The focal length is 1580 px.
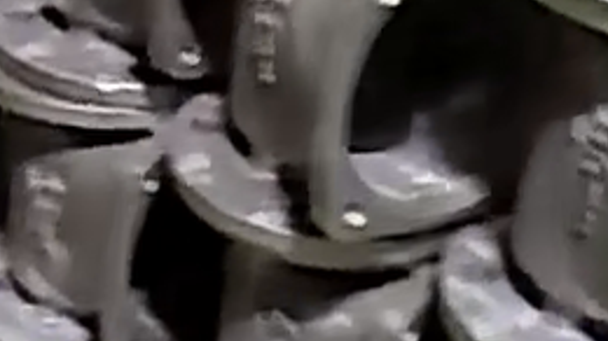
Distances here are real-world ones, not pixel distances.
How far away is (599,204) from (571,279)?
0.144 ft

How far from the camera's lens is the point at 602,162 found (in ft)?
2.133

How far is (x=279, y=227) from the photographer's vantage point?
79.0 cm

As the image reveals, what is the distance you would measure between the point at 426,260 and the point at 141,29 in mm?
227

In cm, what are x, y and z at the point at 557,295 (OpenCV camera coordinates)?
(11.2, 5.6, 69.5)

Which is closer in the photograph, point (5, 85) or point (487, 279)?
point (487, 279)

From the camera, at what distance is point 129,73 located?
918 mm

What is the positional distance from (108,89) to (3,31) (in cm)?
9.0

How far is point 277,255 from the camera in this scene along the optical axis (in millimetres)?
820

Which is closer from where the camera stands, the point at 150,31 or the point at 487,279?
the point at 487,279

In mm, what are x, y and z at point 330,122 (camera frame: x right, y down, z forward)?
(12, -21, 685)

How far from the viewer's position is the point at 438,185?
0.779 meters

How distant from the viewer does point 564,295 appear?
2.280 ft

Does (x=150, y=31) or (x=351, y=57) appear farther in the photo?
(x=150, y=31)

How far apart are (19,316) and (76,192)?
0.423 feet

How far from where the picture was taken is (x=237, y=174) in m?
0.838

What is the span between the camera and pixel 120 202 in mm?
943

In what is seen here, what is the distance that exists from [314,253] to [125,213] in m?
0.185

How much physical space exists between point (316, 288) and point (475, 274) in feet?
0.368

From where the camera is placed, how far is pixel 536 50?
2.560ft

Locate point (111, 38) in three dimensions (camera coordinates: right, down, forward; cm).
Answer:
(-11.2, -7.7, 92.4)
